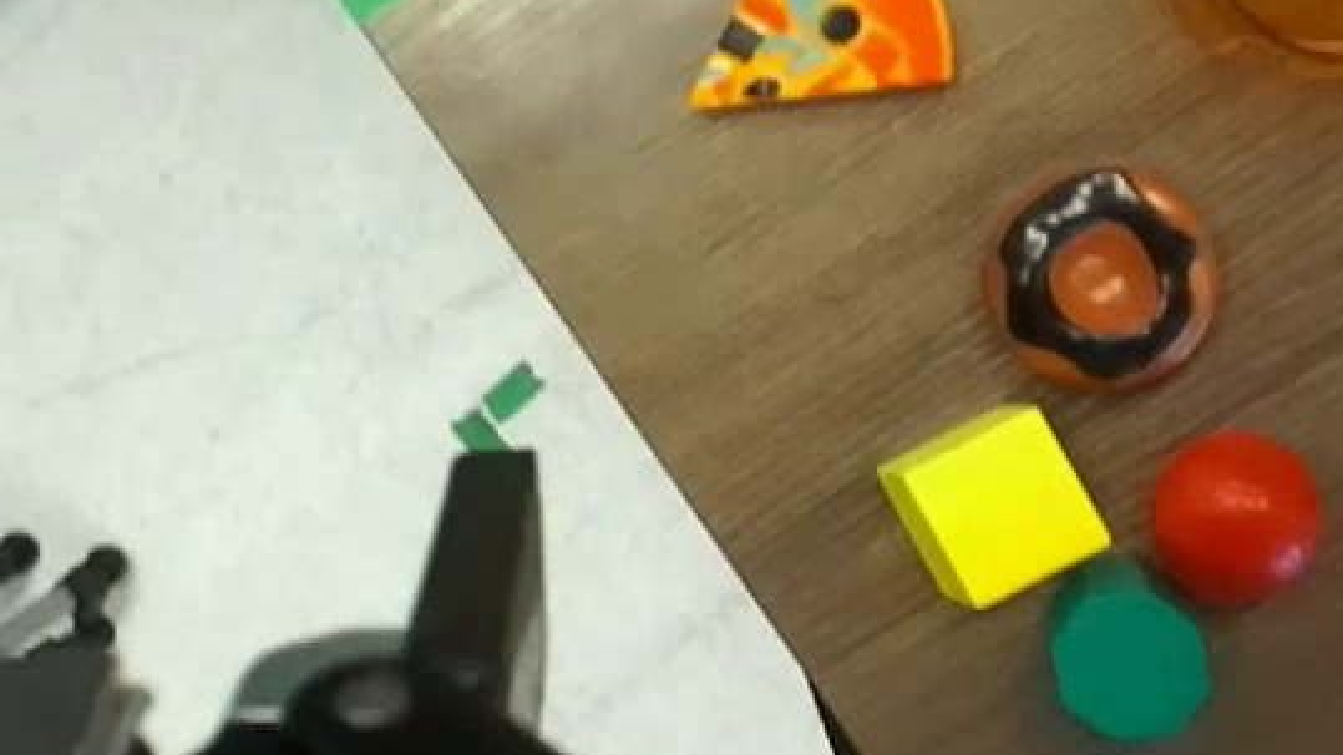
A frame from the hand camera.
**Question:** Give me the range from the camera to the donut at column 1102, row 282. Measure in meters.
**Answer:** About 0.463 m.

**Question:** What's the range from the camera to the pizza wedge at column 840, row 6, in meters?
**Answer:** Depth: 0.475 m.

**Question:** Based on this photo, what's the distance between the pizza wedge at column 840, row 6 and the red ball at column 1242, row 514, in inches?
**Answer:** I get 6.5 in.

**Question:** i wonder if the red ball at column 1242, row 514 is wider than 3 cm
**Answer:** Yes.

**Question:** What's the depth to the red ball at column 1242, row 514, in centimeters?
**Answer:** 45.5 cm from the camera.

